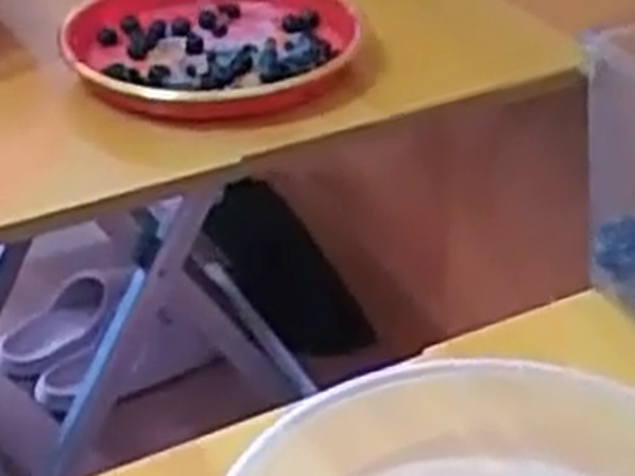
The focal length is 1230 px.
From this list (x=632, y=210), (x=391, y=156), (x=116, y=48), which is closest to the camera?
(x=632, y=210)

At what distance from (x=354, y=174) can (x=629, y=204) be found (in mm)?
838

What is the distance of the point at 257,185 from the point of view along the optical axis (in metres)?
1.470

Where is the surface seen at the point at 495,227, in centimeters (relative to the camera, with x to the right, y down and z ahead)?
(22.6, -1.4, 157.7)

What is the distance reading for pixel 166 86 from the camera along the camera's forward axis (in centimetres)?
85.2

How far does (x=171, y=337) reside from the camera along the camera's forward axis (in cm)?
137.9

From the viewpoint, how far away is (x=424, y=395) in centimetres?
54.0

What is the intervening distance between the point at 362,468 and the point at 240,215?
3.122 feet

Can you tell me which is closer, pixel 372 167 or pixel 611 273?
pixel 611 273

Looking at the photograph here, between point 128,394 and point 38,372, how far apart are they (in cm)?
10.4

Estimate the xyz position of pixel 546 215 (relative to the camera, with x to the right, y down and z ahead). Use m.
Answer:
(0.288, -0.029, 1.559)

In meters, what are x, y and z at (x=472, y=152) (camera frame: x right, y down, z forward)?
(0.183, -0.102, 1.465)

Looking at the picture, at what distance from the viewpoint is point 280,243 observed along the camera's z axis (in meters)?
1.543

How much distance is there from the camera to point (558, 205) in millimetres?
1537

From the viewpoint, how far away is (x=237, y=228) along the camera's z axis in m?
1.506

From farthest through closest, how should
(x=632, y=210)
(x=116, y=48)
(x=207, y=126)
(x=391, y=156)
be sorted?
(x=391, y=156) > (x=116, y=48) > (x=207, y=126) > (x=632, y=210)

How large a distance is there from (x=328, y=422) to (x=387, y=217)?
3.426 ft

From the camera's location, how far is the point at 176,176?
2.607 feet

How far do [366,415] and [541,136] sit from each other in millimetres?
953

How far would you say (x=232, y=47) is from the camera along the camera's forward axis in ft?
3.074

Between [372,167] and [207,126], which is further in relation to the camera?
[372,167]

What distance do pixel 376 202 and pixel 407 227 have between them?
0.202 feet
